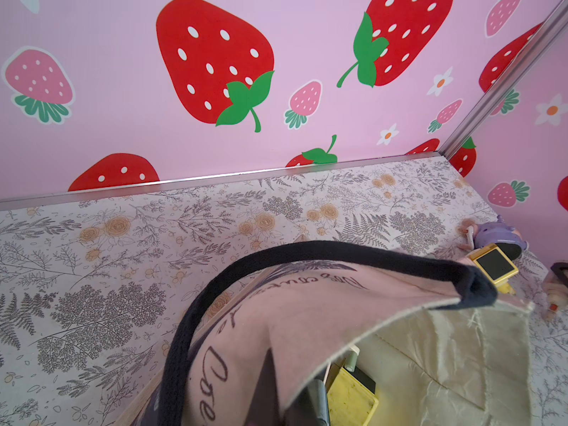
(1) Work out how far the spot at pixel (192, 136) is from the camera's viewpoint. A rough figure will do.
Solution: ~436 mm.
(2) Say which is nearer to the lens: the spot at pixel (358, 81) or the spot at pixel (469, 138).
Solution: The spot at pixel (358, 81).
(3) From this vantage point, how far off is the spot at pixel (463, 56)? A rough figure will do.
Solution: ~525 mm.
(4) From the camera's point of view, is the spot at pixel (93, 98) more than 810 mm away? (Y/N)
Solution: N.
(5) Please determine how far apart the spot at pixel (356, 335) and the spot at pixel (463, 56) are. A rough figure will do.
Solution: ~678 mm.
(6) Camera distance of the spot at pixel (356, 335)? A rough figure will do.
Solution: ~72 mm.
